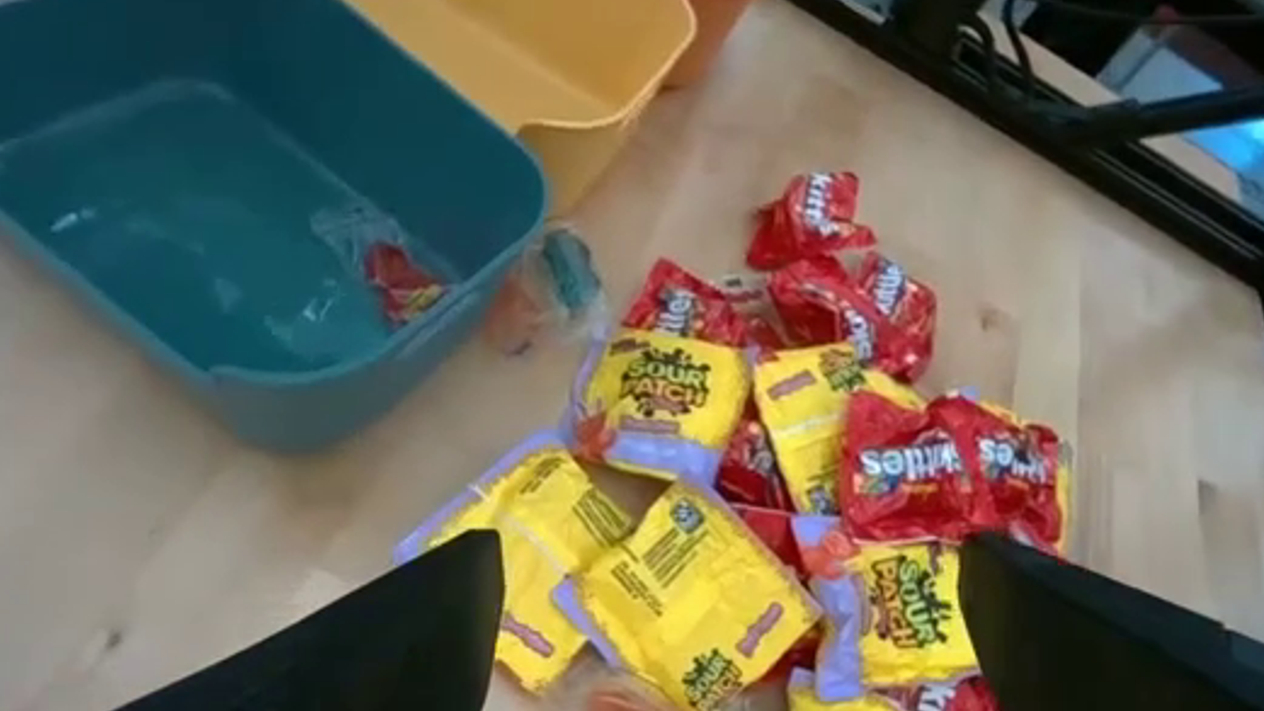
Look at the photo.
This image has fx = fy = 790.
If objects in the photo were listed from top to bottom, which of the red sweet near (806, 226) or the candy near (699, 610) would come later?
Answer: the candy
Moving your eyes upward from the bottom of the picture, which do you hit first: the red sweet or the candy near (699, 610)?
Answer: the candy
